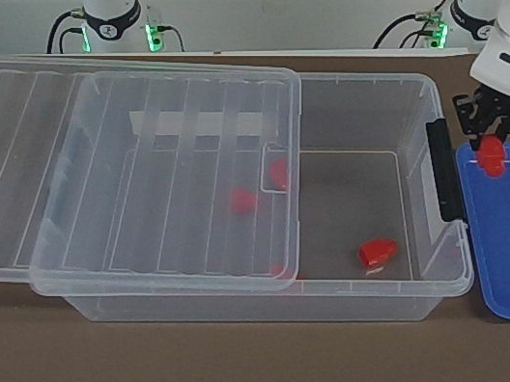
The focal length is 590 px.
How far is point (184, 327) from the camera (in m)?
0.903
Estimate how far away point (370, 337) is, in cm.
90.0
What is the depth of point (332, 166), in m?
1.083
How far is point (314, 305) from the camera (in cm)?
91.9
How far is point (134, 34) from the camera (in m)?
1.322
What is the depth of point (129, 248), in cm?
77.8
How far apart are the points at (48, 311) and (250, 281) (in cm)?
36.6
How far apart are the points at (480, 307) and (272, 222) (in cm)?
36.8
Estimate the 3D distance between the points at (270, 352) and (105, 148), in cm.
39.0
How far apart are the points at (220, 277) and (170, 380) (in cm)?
21.5
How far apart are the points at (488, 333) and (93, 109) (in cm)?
70.1
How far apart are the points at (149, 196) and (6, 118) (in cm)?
27.0
